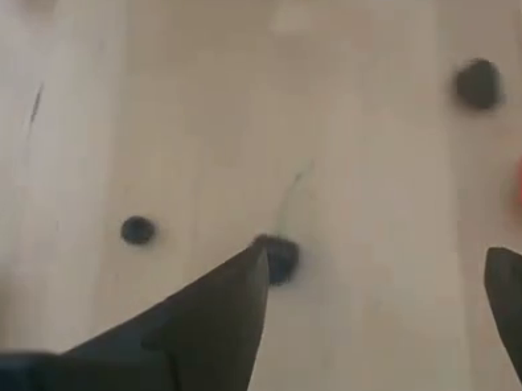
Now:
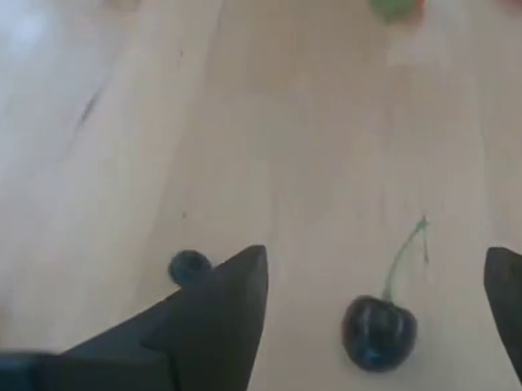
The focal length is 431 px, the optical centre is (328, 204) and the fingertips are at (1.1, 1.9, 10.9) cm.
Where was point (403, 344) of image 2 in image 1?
[291, 264]
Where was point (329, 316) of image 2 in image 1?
[236, 247]
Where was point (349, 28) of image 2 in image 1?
[243, 0]
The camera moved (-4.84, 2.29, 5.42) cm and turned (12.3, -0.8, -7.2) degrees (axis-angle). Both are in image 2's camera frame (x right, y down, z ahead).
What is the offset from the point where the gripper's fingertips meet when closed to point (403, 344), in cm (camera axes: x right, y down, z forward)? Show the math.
Match in image 1: (291, 264)
Lens distortion: small
Without the rotation = (291, 264) rotated by (-12.3, 0.8, 7.2) degrees = (282, 357)
Parallax in x = 282 - 403 = -121 px
Pixels from centre = 282 - 328 = -46 px
Depth = (focal length * move right - pixels from centre * move ahead) / parallax = (431 * (-4.84) - (-46) * 5.42) / (-121) = (-2086.04 - (-249.32)) / (-121) = -1836.72 / (-121) = 15.2 cm
Right of the camera = (x - centre x) * depth / focal length = (403 - 328) * 15.2 / 431 = 2.6 cm
Down from the camera = (y - centre y) * depth / focal length = (344 - 204) * 15.2 / 431 = 4.9 cm
Offset = (right, down, depth) - fingertips = (2.6, 4.9, 15.2) - (1.1, 1.9, 10.9) = (1.5, 3.0, 4.3) cm
Between the fingers? no
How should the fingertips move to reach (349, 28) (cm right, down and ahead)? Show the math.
Match in image 1: (243, 0)
Lens distortion: small
Without the rotation = (243, 0) rotated by (-12.3, 0.8, 7.2) degrees = (274, 97)
Parallax in x = 274 - 349 = -75 px
Pixels from centre = 274 - 328 = -54 px
Depth = (focal length * move right - pixels from centre * move ahead) / parallax = (431 * (-4.84) - (-54) * 5.42) / (-75) = (-2086.04 - (-292.68)) / (-75) = -1793.36 / (-75) = 23.9 cm
Right of the camera = (x - centre x) * depth / focal length = (349 - 328) * 23.9 / 431 = 1.2 cm
Down from the camera = (y - centre y) * depth / focal length = (28 - 204) * 23.9 / 431 = -9.8 cm
Offset = (right, down, depth) - fingertips = (1.2, -9.8, 23.9) - (1.1, 1.9, 10.9) = (0.1, -11.7, 13.0) cm
Between the fingers? no
